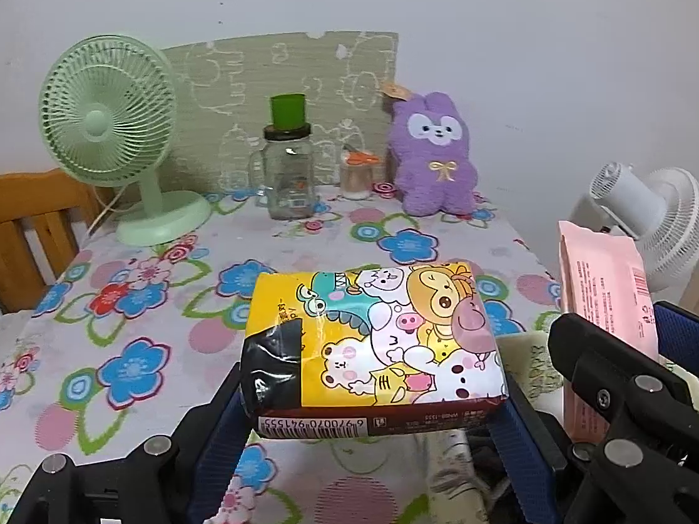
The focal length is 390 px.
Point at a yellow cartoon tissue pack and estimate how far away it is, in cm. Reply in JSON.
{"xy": [367, 352], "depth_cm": 10.5}
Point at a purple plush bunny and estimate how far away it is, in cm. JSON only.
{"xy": [429, 138], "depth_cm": 58.1}
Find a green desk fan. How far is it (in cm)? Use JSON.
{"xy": [106, 101], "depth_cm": 35.9}
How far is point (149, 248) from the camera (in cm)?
51.7
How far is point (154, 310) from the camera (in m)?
0.402
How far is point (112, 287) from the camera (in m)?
0.436
